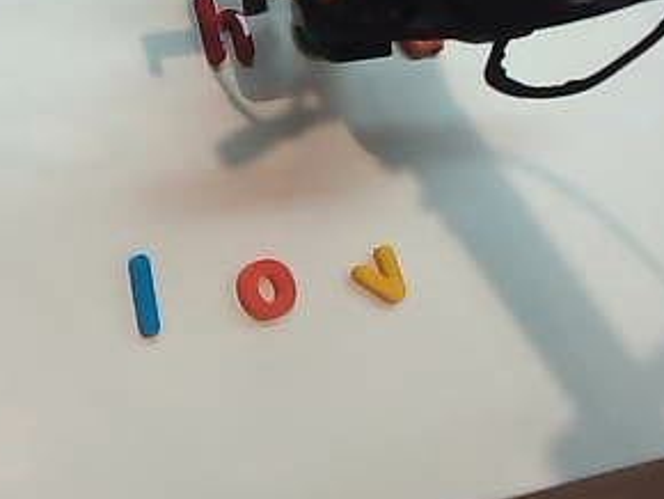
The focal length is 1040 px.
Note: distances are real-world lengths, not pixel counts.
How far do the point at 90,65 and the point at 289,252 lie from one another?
0.11 m

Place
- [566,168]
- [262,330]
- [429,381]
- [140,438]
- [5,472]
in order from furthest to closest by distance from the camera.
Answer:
[566,168] > [429,381] > [262,330] > [140,438] > [5,472]

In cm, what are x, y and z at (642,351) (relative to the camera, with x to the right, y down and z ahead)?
(14.6, 4.8, 50.6)

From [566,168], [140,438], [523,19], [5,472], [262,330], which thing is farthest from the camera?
[566,168]

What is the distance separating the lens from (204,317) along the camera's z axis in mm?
408

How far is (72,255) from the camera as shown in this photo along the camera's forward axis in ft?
1.28

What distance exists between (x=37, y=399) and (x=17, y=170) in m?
0.09

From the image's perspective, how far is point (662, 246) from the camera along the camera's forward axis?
529mm

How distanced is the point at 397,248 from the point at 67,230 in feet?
0.48

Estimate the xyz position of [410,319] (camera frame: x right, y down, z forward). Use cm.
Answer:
(3.4, 3.0, 45.1)

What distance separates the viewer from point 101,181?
0.40 meters

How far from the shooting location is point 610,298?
0.51 metres

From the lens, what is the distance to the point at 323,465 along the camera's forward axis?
1.368 feet

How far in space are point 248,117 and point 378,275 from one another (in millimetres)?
87

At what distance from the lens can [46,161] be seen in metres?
0.39

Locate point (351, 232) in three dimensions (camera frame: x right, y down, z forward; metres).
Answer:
(0.008, -0.007, 0.448)

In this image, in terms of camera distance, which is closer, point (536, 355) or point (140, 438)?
point (140, 438)

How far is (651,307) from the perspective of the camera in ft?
1.69

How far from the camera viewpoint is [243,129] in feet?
1.43

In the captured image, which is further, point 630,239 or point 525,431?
point 630,239

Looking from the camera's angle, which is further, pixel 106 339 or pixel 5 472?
pixel 106 339

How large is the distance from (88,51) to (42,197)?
0.214 feet

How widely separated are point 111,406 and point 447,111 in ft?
0.69
